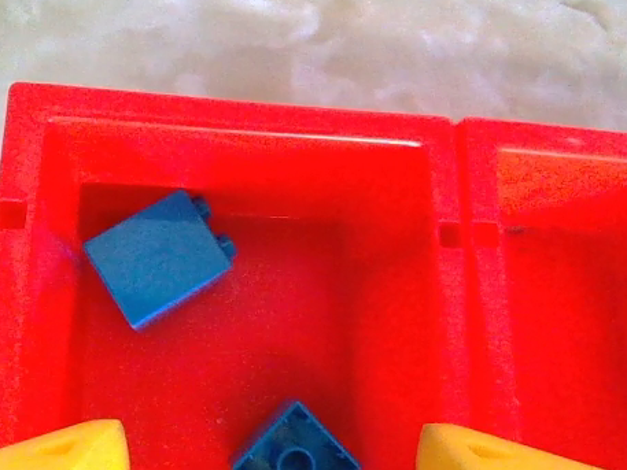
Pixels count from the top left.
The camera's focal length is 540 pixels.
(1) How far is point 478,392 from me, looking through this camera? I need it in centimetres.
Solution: 14.0 cm
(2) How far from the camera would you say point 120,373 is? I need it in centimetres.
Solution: 19.0 cm
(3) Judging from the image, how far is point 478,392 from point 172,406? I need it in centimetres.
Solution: 10.9 cm
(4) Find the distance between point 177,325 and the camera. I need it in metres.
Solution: 0.199 m
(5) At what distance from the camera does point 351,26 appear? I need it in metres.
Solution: 0.251 m
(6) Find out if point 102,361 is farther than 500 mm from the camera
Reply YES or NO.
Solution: NO
